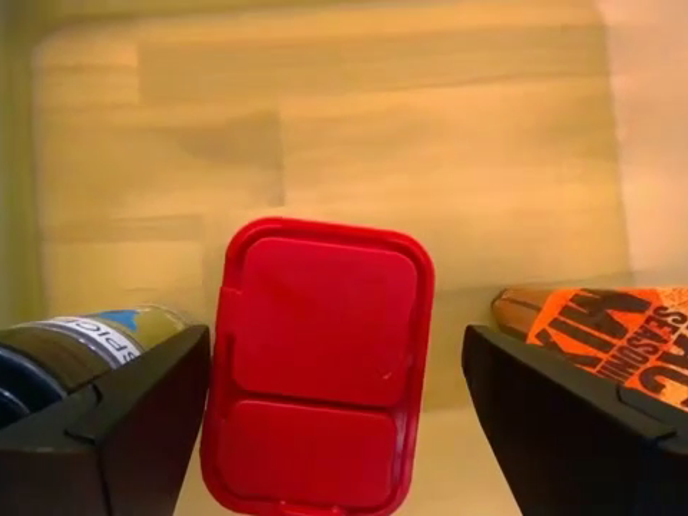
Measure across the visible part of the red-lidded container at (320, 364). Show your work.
Actual size ≈ 4.6 cm
Opposite edges: (213, 359), (422, 385)
Size in pixels = √((422 - 213)² + (385 - 359)²) = 211 px
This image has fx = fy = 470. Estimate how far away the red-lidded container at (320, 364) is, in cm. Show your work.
Distance = focal length × actual size / size in pixels = 470 × 4.6 / 211 = 10.2 cm
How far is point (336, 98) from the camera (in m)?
0.190
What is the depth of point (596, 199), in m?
0.190
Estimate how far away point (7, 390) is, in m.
0.079
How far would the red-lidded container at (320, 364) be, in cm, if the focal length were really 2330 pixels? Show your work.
Distance = focal length × actual size / size in pixels = 2330 × 4.6 / 211 = 50.8 cm
